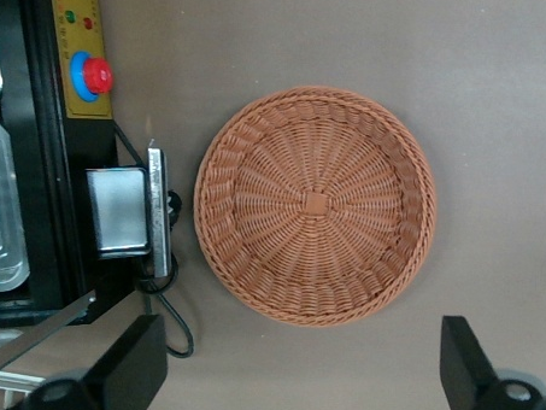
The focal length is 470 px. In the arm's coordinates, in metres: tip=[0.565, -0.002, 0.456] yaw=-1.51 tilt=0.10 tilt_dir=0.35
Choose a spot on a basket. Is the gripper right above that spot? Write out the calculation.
Basket: at (315, 201)
Going straight down, the gripper lands at: (340, 189)
Offset right in the image ~ -0.033 m
Offset up in the image ~ -0.016 m
Image right, in the arm's axes = (cos(yaw), sin(yaw)) = (cos(-1.51), sin(-1.51)) = (0.061, -0.998)
Image up, in the arm's axes = (-sin(yaw), cos(yaw)) = (0.998, 0.061)
Move = offset right * image right + offset up * image up = -0.033 * (0.061, -0.998) + (-0.016) * (0.998, 0.061) = (-0.018, 0.032) m
Goal = tip + move = (0.565, -0.002) + (-0.018, 0.032) = (0.547, 0.030) m
Length of the move = sqrt((-0.018)**2 + 0.032**2) = 0.037 m
Lined up (within 0.02 m)? 0.037 >= 0.02, so no
